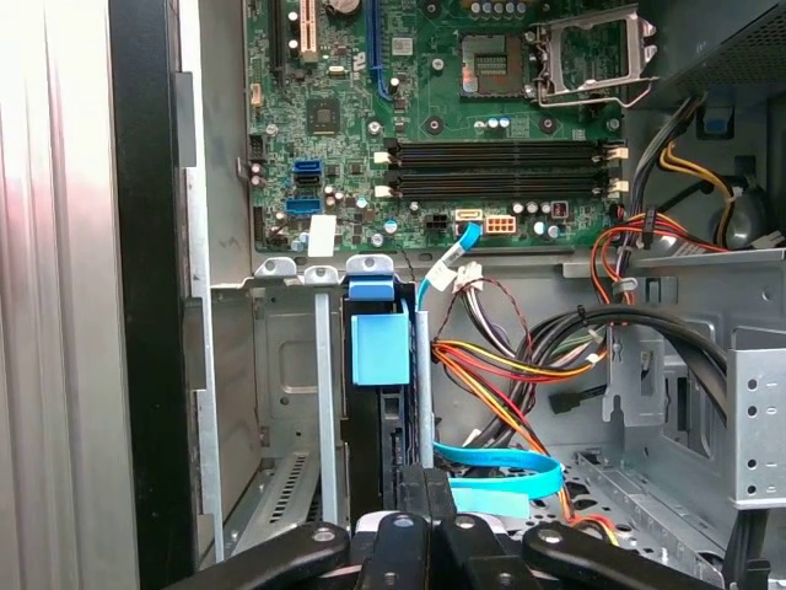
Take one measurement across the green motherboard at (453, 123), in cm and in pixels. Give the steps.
Physical size ≈ 24.0 cm
Endpoints: (249, 126), (620, 122)
Size in the image = √((620 - 249)² + (126 - 122)²) = 371 px
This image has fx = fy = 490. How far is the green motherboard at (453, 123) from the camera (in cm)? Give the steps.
Depth = focal length × physical size / size in the image = 490 × 24.0 / 371 = 31.7 cm
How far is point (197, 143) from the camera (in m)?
0.16
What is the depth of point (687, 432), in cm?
32.9
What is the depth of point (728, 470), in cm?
18.4
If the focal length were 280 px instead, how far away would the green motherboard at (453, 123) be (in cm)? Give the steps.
Depth = focal length × physical size / size in the image = 280 × 24.0 / 371 = 18.1 cm
